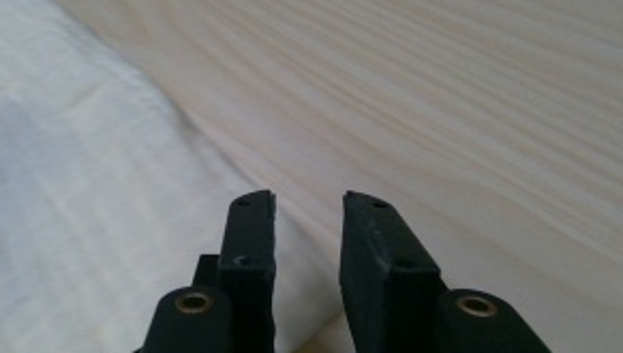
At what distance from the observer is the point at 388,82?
0.181m

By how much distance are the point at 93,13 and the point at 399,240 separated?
0.186m

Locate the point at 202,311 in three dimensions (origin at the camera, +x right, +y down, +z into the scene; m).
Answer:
(-0.016, 0.020, 0.066)

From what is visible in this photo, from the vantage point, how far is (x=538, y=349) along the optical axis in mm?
62

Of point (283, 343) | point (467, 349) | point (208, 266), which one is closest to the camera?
point (467, 349)

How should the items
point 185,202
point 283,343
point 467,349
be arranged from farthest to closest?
point 185,202 > point 283,343 > point 467,349

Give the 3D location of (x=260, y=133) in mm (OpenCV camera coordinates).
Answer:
(-19, -15, 166)

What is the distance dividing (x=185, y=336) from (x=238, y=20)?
168 mm

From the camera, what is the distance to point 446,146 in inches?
6.48

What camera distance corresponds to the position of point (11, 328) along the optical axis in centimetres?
12.2

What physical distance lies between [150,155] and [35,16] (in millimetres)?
104

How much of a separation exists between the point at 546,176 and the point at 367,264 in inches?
4.05

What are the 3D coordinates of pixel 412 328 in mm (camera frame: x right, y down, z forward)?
(15, 24, 73)

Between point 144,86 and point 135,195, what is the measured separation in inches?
2.00

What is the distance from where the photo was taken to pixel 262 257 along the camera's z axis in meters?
0.075

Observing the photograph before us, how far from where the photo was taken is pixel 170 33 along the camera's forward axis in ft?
0.642

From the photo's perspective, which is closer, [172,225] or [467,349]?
[467,349]

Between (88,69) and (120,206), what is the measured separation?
0.070 meters

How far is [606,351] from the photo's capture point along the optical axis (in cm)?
12.7

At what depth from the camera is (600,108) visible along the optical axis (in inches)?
6.93

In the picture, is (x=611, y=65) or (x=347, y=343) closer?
(x=347, y=343)

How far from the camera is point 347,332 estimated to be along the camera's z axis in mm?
126

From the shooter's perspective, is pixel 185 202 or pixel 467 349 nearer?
pixel 467 349
